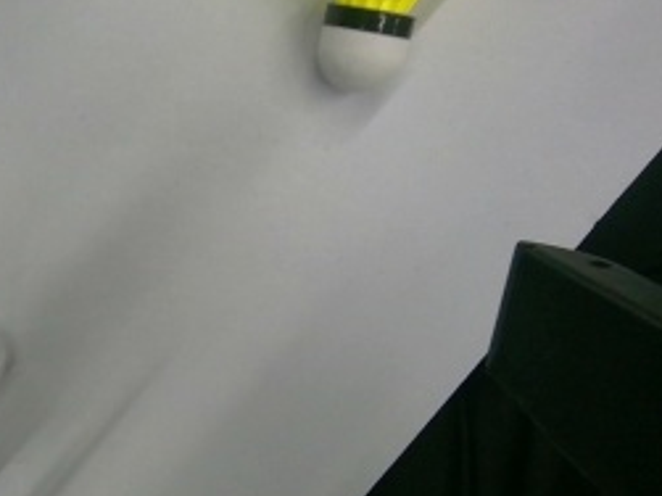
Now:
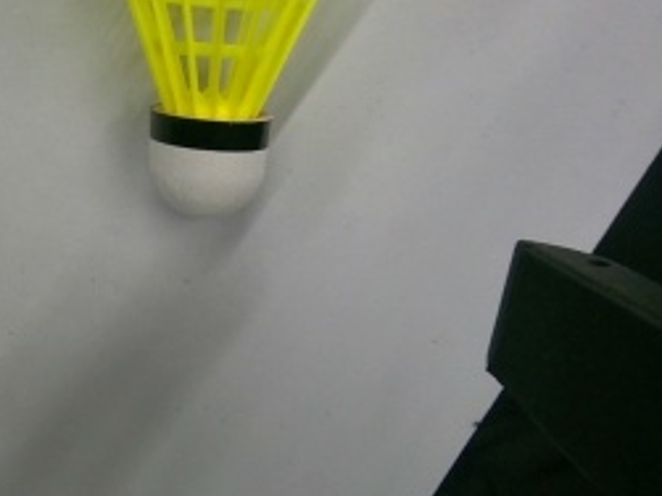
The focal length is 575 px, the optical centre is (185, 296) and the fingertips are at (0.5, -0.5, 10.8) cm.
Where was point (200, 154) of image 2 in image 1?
[365, 35]
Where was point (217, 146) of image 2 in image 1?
[379, 30]
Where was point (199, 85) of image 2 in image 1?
out of view
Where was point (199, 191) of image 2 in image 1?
[358, 64]
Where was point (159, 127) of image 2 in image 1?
[332, 16]
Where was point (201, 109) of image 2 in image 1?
[371, 0]
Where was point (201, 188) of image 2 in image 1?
[361, 62]
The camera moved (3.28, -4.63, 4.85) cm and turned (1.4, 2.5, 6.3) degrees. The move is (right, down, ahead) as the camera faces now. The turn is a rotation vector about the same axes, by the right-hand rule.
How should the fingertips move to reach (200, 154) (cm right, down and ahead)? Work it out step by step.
Match in image 1: (365, 35)
Lens distortion: small
Corrected for the turn = (365, 35) rotated by (-1.4, -2.5, -6.3) degrees = (308, 38)
Parallax in y = 38 - 154 = -116 px
Pixels from centre = 38 - 296 = -258 px
Depth = (focal length * move down - pixels from centre * move ahead) / parallax = (575 * (-4.63) - (-258) * 4.85) / (-116) = (-2662.25 - (-1251.3)) / (-116) = -1410.95 / (-116) = 12.2 cm
Right of the camera = (x - centre x) * depth / focal length = (200 - 185) * 12.2 / 575 = 0.3 cm
Down from the camera = (y - centre y) * depth / focal length = (154 - 296) * 12.2 / 575 = -3.0 cm
From the fingertips = (right, down, depth) - fingertips = (0.3, -3.0, 12.2) - (0.5, -0.5, 10.8) = (-0.2, -2.5, 1.4) cm
Is that point where the fingertips would close? no
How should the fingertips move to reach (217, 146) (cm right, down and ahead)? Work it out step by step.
Match in image 1: (379, 30)
Lens distortion: small
Corrected for the turn = (379, 30) rotated by (-1.4, -2.5, -6.3) degrees = (321, 32)
Parallax in y = 32 - 146 = -114 px
Pixels from centre = 32 - 296 = -264 px
Depth = (focal length * move down - pixels from centre * move ahead) / parallax = (575 * (-4.63) - (-264) * 4.85) / (-114) = (-2662.25 - (-1280.4)) / (-114) = -1381.85 / (-114) = 12.1 cm
Right of the camera = (x - centre x) * depth / focal length = (217 - 185) * 12.1 / 575 = 0.7 cm
Down from the camera = (y - centre y) * depth / focal length = (146 - 296) * 12.1 / 575 = -3.2 cm
From the fingertips = (right, down, depth) - fingertips = (0.7, -3.2, 12.1) - (0.5, -0.5, 10.8) = (0.2, -2.7, 1.3) cm
Is that point where the fingertips would close? no
